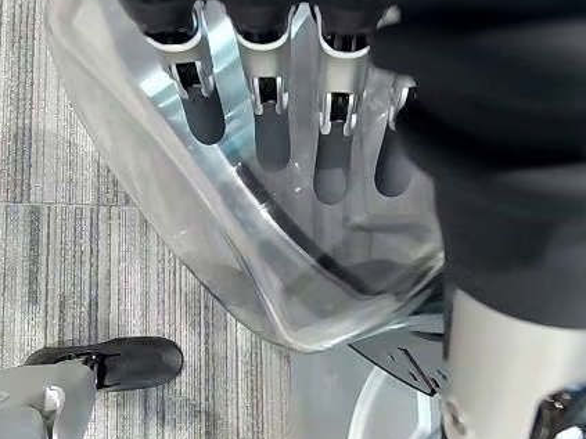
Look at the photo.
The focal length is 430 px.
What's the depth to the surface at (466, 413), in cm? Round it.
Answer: 9 cm
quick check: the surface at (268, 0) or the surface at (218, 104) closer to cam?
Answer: the surface at (268, 0)
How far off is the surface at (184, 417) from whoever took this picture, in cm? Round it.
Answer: 62 cm
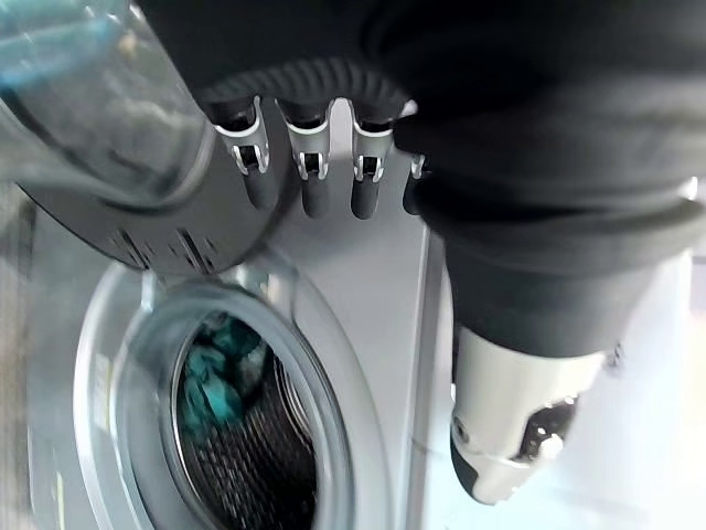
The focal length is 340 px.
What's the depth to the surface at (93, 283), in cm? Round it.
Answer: 46 cm
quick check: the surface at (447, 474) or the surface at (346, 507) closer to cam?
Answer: the surface at (447, 474)
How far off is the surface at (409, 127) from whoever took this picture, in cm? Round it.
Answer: 6 cm
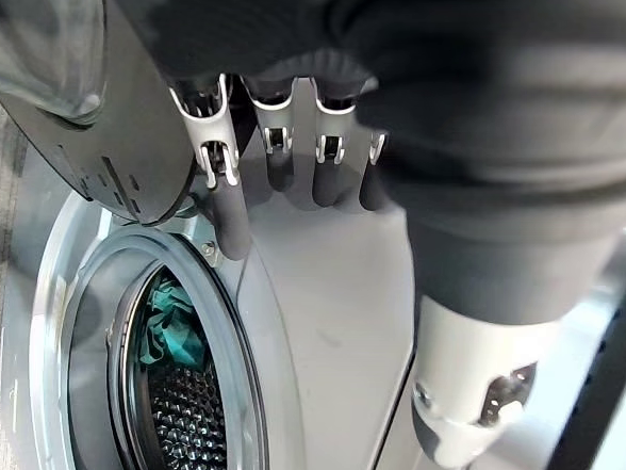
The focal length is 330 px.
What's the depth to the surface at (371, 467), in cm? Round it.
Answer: 16 cm
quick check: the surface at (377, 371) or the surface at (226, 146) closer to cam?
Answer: the surface at (226, 146)
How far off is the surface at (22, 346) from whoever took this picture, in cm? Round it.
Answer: 50 cm
